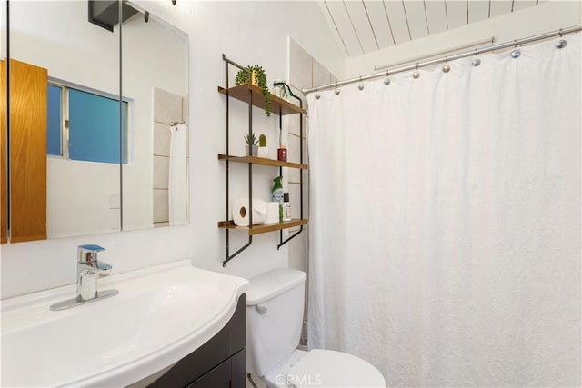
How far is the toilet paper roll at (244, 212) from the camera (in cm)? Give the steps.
Endpoints: (232, 211), (266, 211)
Real size: about 14.6 cm
Size in the image = 266 - 232 = 34 px
Focal length: about 290 px
Depth = focal length * real size / size in the image = 290 * 14.6 / 34 = 124.5 cm
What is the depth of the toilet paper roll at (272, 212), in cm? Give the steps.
Endpoints: (271, 201), (271, 223)
Real size: about 10.8 cm
Size in the image = 223 - 201 = 22 px
Depth = focal length * real size / size in the image = 290 * 10.8 / 22 = 142.4 cm
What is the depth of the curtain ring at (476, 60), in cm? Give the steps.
Endpoints: (476, 49), (476, 66)
Real size: about 8.3 cm
Size in the image = 66 - 49 = 17 px
Depth = focal length * real size / size in the image = 290 * 8.3 / 17 = 141.6 cm
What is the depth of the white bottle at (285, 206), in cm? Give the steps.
Endpoints: (285, 192), (285, 221)
Real size: about 15.4 cm
Size in the image = 221 - 192 = 29 px
Depth = focal length * real size / size in the image = 290 * 15.4 / 29 = 154.0 cm
